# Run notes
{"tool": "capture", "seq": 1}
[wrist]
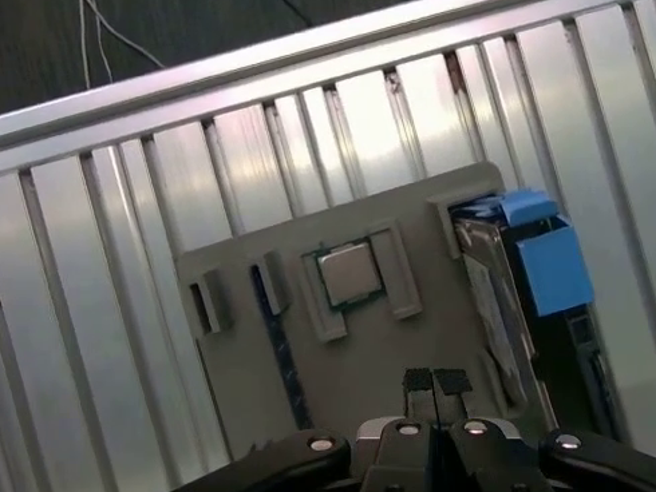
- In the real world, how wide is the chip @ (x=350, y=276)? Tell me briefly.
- The real width of the chip @ (x=350, y=276) is roughly 32mm.
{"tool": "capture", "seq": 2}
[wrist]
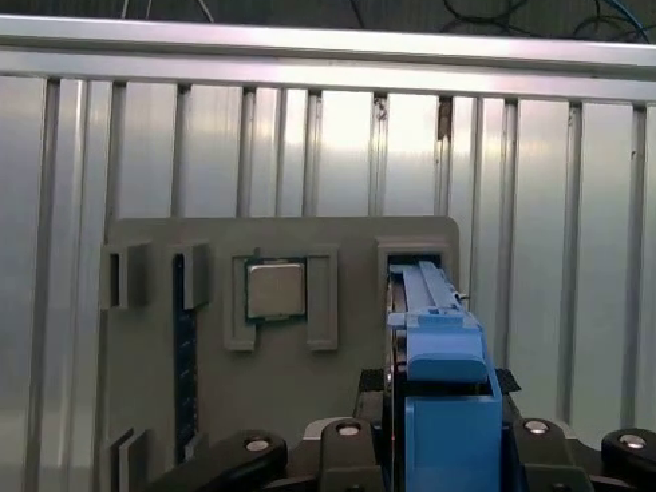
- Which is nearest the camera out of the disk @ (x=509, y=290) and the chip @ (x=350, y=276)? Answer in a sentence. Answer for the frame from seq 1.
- Of the two, the disk @ (x=509, y=290) and the chip @ (x=350, y=276), the one nearest the camera is the disk.
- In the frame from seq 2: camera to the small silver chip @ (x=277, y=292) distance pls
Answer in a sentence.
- From the look of it, the small silver chip @ (x=277, y=292) is 304mm from the camera.
